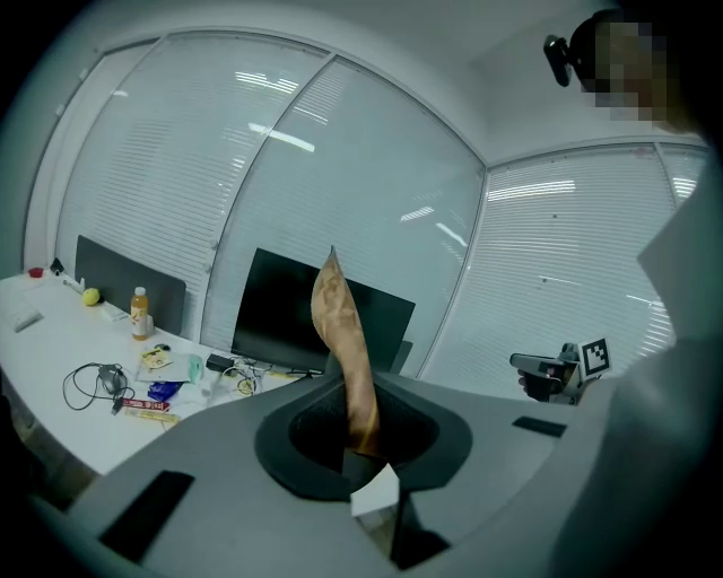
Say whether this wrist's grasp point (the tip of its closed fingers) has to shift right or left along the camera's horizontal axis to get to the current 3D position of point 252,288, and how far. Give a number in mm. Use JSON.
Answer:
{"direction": "left", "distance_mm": 339}

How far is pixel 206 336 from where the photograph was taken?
55.3 cm

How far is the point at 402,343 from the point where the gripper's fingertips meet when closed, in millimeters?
835

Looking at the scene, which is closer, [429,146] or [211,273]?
[211,273]

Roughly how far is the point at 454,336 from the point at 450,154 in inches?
46.04

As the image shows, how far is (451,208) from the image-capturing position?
90.6 centimetres

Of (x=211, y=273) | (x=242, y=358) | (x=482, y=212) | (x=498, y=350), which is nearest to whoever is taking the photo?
(x=211, y=273)

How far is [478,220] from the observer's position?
991 mm

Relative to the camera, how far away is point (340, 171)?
2.118ft

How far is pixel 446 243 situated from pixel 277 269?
2.999 feet

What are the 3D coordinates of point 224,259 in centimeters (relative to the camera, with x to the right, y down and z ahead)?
(-51.7, -11.6, 54.5)

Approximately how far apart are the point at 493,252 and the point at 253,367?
137.0 centimetres

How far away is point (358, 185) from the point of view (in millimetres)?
687

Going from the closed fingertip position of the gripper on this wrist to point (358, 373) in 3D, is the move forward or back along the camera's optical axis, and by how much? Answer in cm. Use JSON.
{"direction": "back", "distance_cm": 1.8}

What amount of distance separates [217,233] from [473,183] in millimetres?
1511

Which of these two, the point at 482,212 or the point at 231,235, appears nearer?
the point at 231,235

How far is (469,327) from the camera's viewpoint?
34.94 inches

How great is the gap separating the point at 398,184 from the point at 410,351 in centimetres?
93.3

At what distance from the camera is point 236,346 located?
1.553ft

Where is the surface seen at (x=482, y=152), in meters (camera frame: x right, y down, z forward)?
(0.946, -1.052, 0.926)

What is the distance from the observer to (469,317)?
907mm

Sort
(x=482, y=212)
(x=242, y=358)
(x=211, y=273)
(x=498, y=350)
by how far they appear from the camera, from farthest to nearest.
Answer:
(x=482, y=212), (x=498, y=350), (x=242, y=358), (x=211, y=273)

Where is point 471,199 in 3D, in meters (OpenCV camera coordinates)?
(0.768, -0.621, 0.967)

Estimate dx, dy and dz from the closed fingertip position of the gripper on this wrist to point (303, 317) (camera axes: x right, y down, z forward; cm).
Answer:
(-19.2, 4.0, 42.6)

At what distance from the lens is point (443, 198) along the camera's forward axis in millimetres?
872

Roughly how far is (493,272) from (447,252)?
297mm

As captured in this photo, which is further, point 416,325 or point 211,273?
point 416,325
